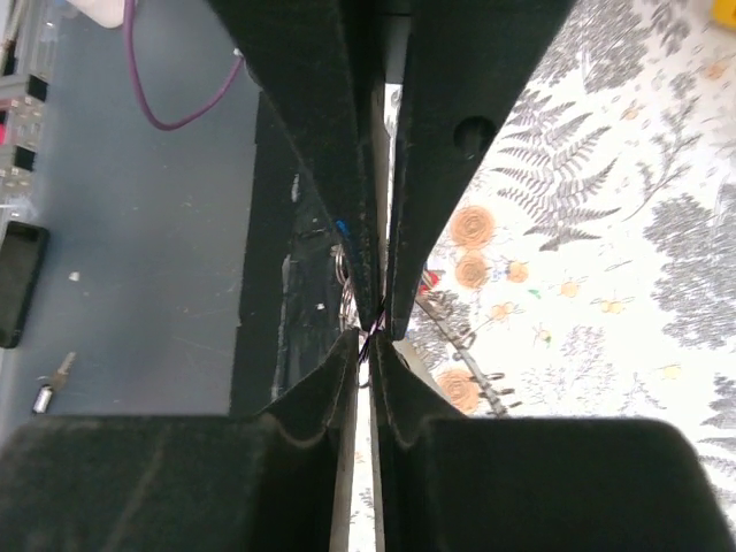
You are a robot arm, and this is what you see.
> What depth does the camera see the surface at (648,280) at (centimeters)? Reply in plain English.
In this image, the depth of the surface at (648,280) is roughly 35.4 centimeters.
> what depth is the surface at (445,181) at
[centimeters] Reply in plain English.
The estimated depth of the surface at (445,181) from the camera is 9.6 centimeters.
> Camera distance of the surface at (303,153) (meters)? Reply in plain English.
Measured from the camera, the surface at (303,153) is 0.095 meters away.
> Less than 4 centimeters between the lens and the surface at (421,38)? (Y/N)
N.
